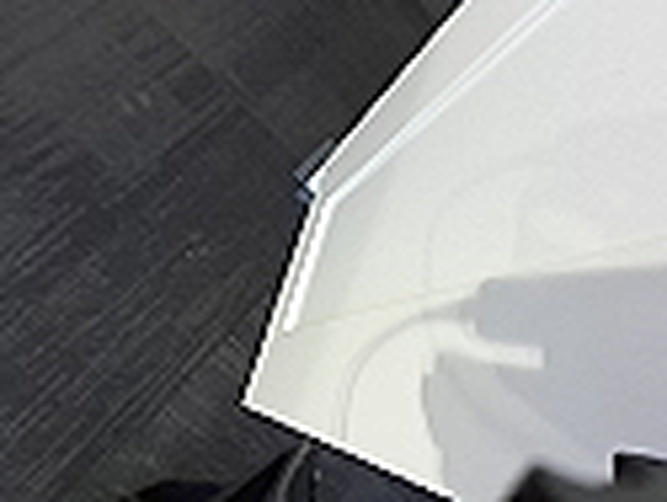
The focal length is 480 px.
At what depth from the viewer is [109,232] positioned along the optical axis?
74.1 centimetres

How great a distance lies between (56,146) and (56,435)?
0.41 meters

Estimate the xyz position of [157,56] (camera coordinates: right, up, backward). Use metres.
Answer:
(-0.289, 0.323, -0.826)

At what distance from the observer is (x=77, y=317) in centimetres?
70.2

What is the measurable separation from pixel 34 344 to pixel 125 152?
1.010 ft

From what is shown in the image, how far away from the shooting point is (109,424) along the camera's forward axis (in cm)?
68.6

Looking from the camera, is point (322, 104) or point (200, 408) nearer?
point (200, 408)

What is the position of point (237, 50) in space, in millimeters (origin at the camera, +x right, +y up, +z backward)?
(-169, 356, -877)

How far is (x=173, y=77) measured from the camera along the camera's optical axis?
0.83 metres

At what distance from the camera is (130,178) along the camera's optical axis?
30.22 inches

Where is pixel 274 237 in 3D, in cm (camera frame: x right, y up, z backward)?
(-9.8, 2.2, -82.7)

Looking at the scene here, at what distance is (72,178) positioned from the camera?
740mm

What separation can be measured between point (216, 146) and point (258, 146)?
0.237 feet

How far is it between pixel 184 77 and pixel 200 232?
268 millimetres

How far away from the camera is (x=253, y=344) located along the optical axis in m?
0.78

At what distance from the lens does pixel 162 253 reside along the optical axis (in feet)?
2.49

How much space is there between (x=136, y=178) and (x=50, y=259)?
167mm

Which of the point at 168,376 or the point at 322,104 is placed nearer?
the point at 168,376

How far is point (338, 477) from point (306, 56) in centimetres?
75.8

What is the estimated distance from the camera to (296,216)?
857mm
